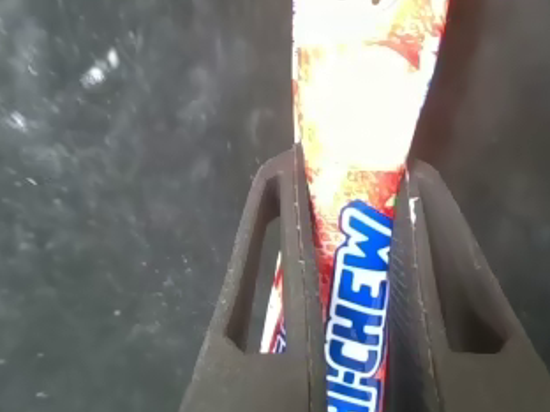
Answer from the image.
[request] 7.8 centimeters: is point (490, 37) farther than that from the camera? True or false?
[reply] true
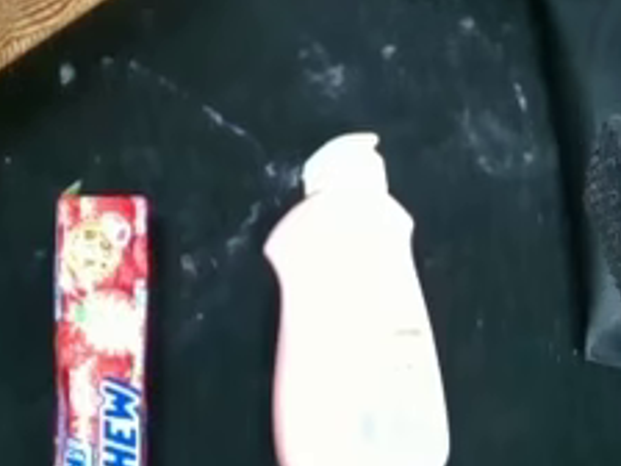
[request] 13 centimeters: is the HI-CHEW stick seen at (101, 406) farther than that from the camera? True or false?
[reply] true
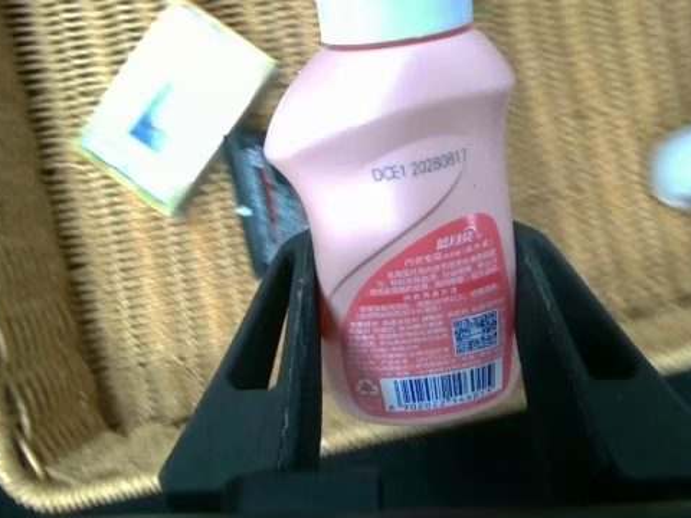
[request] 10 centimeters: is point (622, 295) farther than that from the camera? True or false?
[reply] true
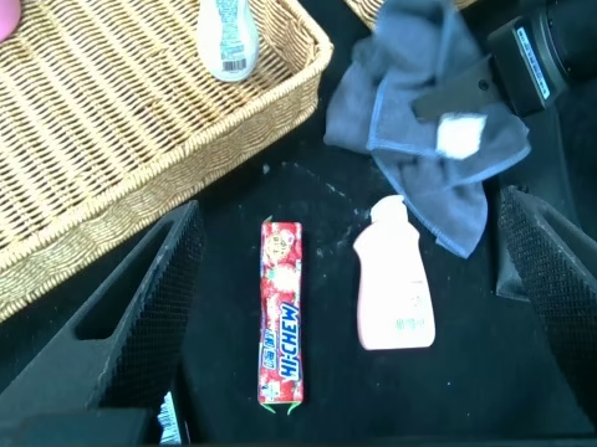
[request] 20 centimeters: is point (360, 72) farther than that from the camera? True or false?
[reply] true
